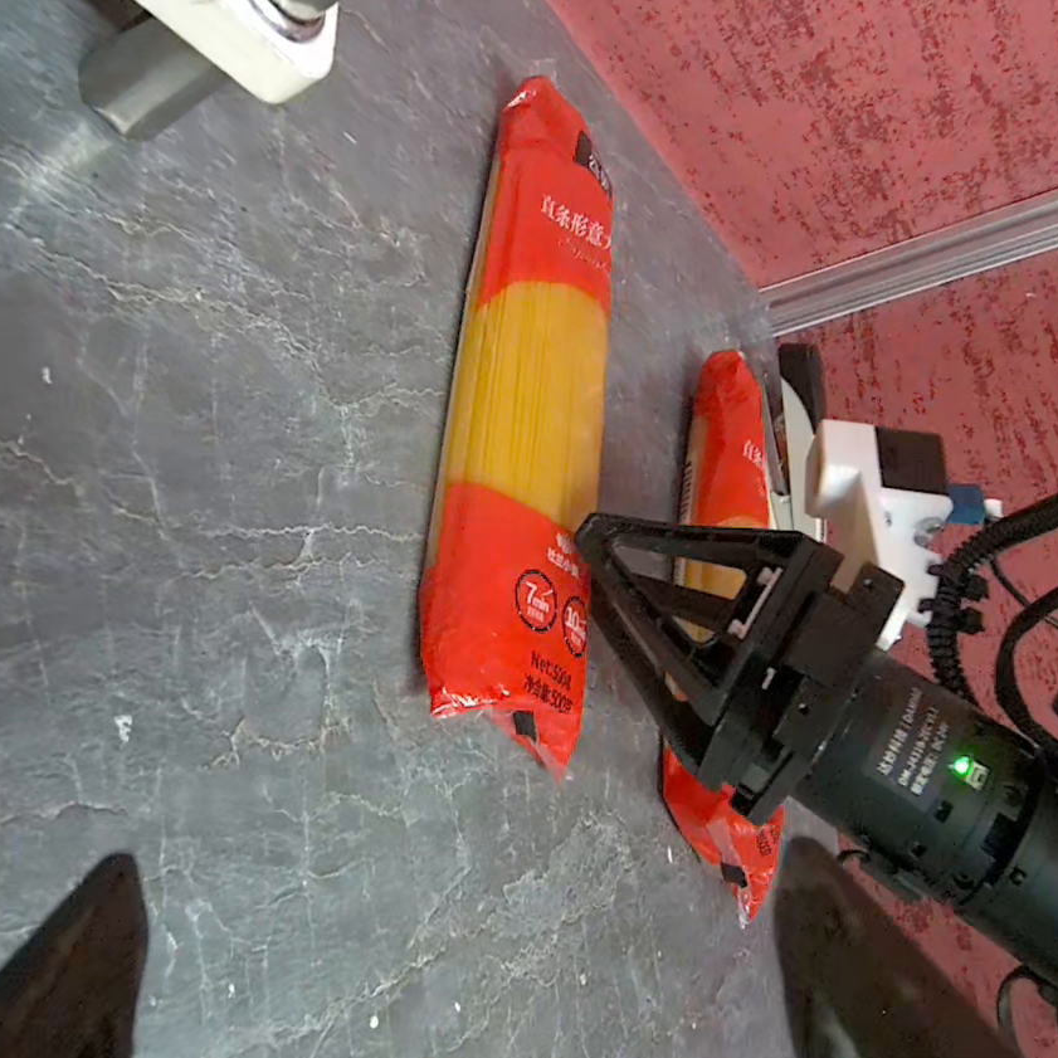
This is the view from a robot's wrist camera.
Does a push to the right in the image carry the yellow spaghetti pack near [525, 415] toward or away from the red spaghetti pack near [726, 488]? -> Toward.
If the yellow spaghetti pack near [525, 415] should be pushed away from the red spaghetti pack near [726, 488], do the fingers go on its right or left side in the camera image? -> Right.
